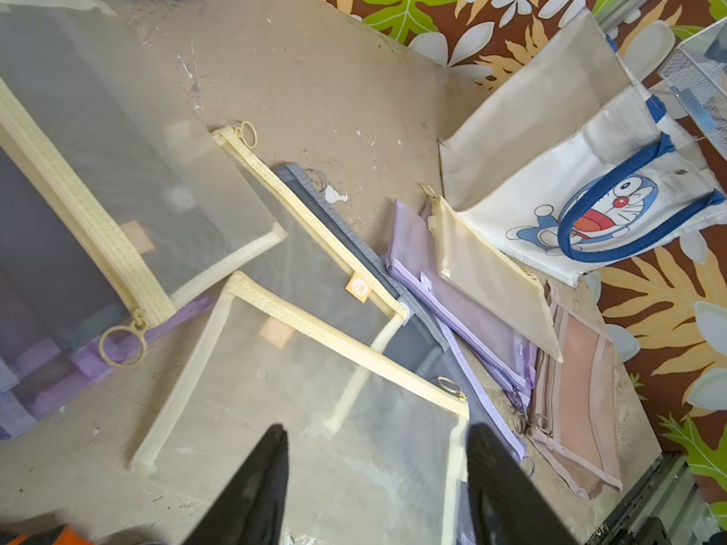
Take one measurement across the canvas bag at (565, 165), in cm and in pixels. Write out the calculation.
Real size ≈ 28.7 cm
Opposite edges: (501, 86), (637, 253)
Size in the image = √((637 − 501)² + (253 − 86)²) = 215 px
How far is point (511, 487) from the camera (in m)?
0.07
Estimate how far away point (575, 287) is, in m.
0.64
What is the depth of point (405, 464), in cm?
29.4
